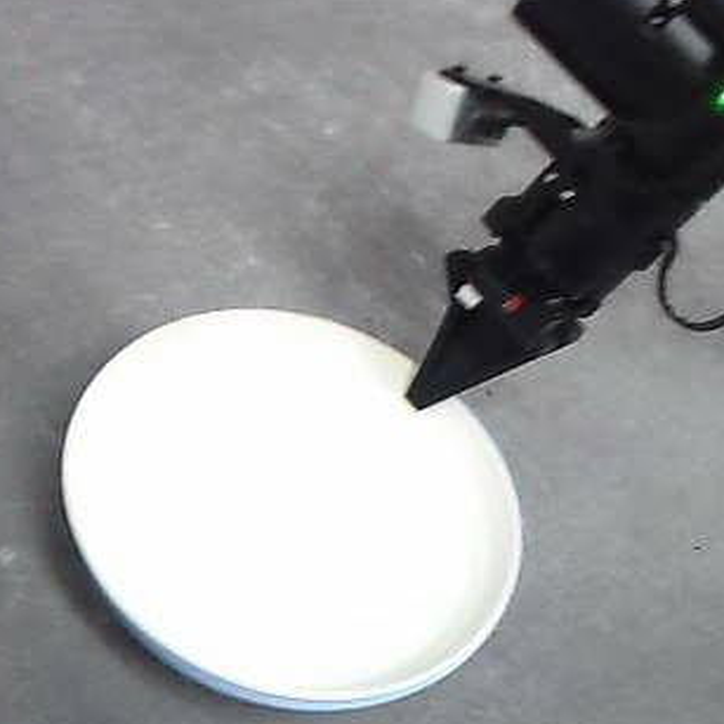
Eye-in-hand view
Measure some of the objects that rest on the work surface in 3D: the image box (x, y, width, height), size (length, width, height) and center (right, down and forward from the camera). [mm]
1. white plate: [61, 309, 460, 401]; [213, 207, 47]; [-30, 71, 517] mm

